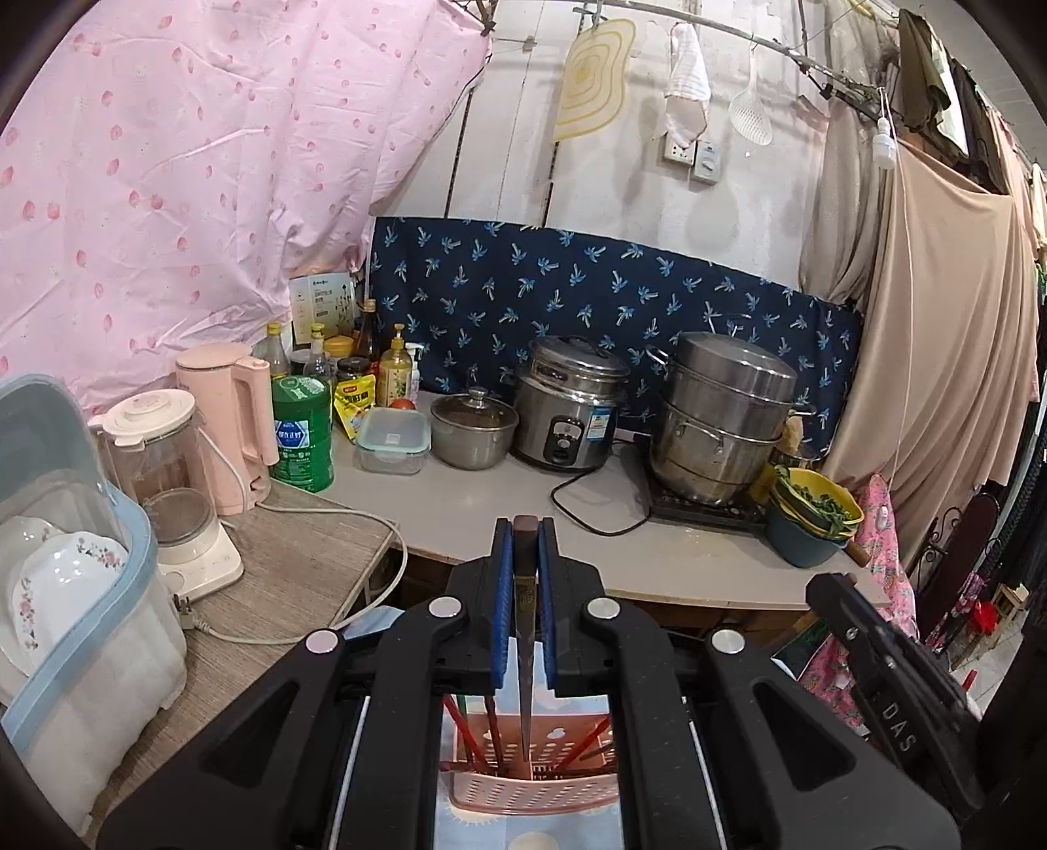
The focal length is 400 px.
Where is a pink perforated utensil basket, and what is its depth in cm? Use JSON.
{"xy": [554, 733], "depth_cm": 28.5}
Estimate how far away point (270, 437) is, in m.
0.48
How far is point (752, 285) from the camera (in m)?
0.91
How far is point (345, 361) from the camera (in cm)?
86.2
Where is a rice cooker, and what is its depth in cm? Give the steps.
Location: (572, 385)
Edge pixels: (516, 396), (618, 410)
Size in pixels = √((618 - 516)² + (410 - 396)²) = 103 px
True size ≈ 22.2 cm
Depth = focal length · true size / size in pixels = 400 · 22.2 / 103 = 86.2 cm
